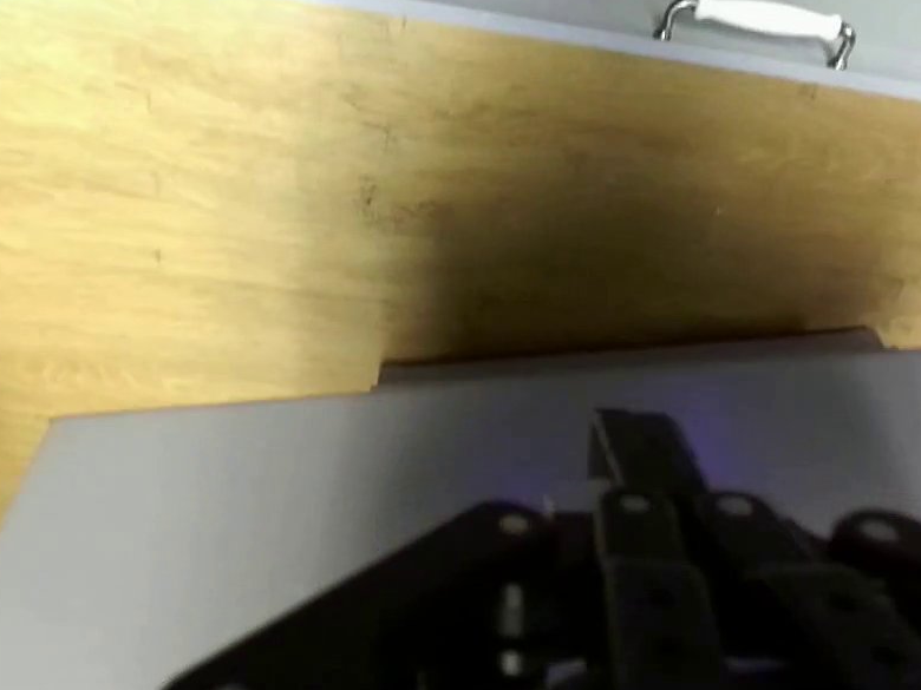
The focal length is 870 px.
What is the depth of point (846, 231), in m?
0.593
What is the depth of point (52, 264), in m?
0.618
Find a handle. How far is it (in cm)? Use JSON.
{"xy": [768, 18], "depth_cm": 62.6}
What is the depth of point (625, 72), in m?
0.519
